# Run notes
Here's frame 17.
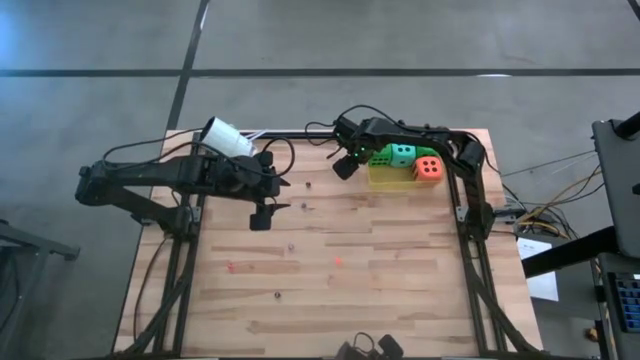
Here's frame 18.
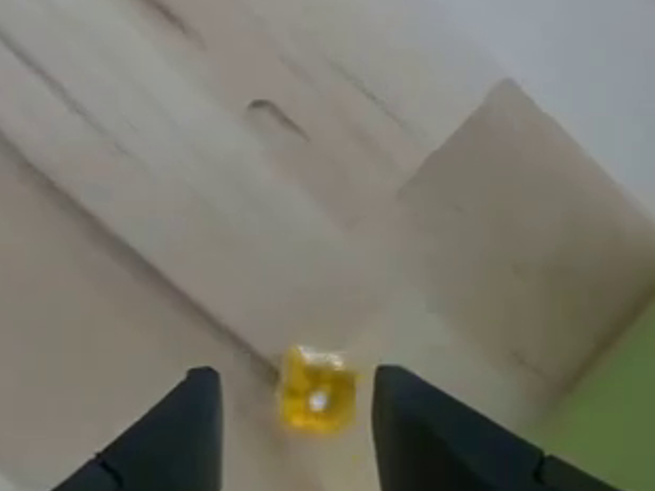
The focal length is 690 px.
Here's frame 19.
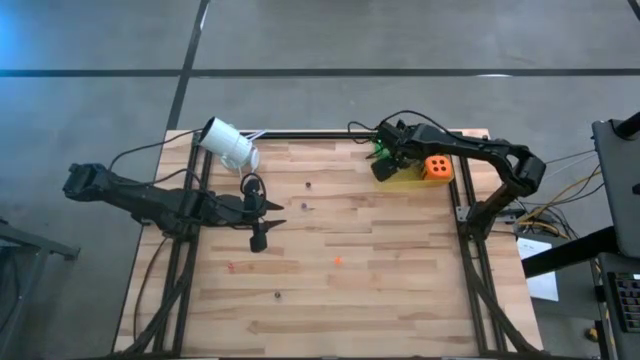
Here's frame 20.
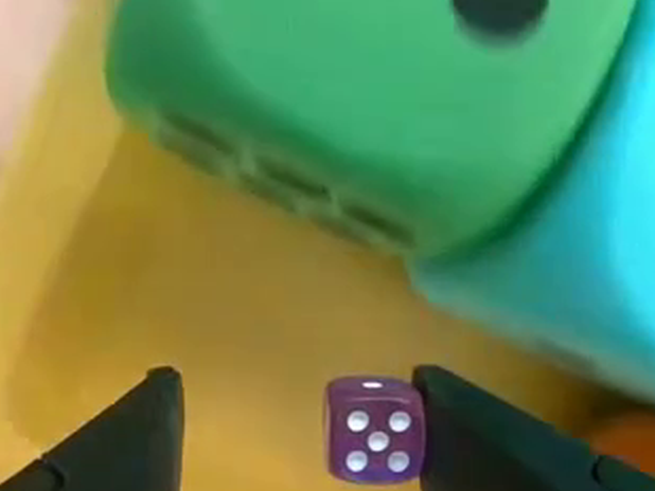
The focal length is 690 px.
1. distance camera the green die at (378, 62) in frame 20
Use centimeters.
11 cm
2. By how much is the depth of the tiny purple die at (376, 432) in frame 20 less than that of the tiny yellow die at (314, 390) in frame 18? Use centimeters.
4 cm
